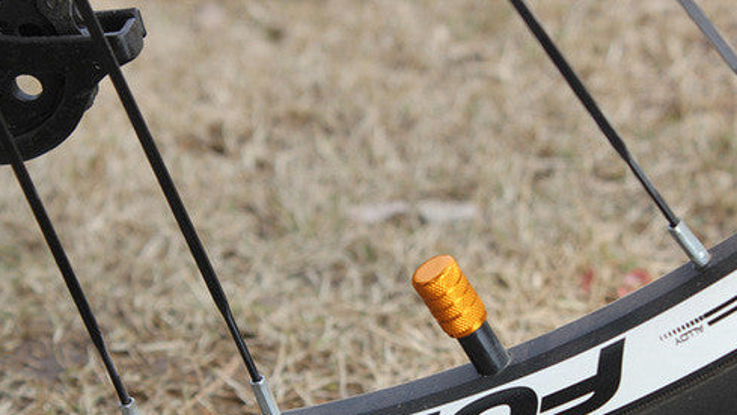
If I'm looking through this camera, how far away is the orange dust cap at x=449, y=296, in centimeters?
31.0
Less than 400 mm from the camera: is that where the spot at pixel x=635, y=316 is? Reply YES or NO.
YES
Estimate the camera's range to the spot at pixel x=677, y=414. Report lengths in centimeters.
30.8
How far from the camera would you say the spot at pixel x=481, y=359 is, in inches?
12.5
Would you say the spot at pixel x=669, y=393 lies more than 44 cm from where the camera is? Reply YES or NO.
NO
